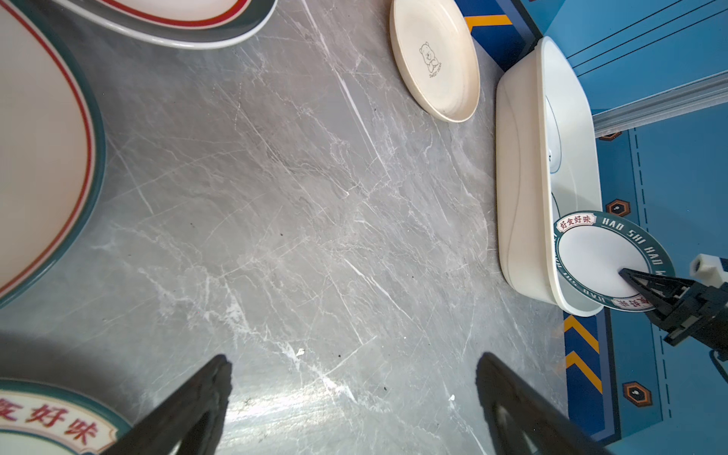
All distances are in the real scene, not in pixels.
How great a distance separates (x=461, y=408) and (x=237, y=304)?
344mm

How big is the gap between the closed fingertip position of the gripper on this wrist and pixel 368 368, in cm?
20.3

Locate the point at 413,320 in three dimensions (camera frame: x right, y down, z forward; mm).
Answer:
(73, 114, 319)

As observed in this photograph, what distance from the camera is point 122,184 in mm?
171

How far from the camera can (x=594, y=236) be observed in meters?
0.473

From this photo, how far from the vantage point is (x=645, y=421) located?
0.542 metres

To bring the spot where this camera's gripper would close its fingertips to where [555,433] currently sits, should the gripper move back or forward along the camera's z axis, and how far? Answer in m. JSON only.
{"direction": "back", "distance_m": 0.031}

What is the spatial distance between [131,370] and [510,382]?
0.705ft

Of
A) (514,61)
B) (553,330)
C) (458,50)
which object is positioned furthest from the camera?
(553,330)

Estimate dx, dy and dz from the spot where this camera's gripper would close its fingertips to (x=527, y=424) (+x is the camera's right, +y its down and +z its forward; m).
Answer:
(0.050, 0.002, -0.022)

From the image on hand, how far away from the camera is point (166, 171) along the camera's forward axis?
18.5cm

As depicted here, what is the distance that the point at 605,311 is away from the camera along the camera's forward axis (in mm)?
619

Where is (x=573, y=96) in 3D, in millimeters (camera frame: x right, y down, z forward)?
(501, -270, 581)

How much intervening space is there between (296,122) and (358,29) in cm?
15.6

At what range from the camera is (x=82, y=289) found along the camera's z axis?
0.155 metres

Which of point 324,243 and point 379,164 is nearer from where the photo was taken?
point 324,243

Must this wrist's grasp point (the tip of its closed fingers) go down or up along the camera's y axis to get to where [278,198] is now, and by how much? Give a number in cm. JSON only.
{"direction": "up", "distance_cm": 7.2}

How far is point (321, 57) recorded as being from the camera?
274 mm

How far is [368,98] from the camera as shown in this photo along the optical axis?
30.9 centimetres

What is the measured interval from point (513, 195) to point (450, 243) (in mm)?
156

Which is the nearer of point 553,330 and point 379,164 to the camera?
point 379,164

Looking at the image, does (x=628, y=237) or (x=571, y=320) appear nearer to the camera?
(x=628, y=237)

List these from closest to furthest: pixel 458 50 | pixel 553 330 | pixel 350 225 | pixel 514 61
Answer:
pixel 350 225 < pixel 458 50 < pixel 514 61 < pixel 553 330

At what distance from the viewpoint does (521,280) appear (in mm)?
414

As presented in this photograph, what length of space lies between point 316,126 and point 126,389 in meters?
0.242

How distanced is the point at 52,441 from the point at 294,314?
5.77 inches

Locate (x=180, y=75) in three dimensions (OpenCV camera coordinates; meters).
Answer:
(-0.134, -0.106, 0.196)
